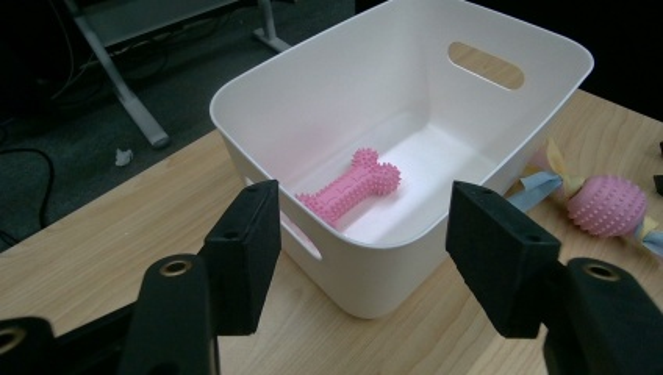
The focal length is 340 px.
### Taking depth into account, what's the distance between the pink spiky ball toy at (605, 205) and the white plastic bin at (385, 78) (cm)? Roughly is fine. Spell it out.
twenty-four centimetres

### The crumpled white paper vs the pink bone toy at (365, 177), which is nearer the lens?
the pink bone toy

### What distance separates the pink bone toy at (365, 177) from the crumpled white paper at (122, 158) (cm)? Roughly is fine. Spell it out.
one hundred twenty-three centimetres

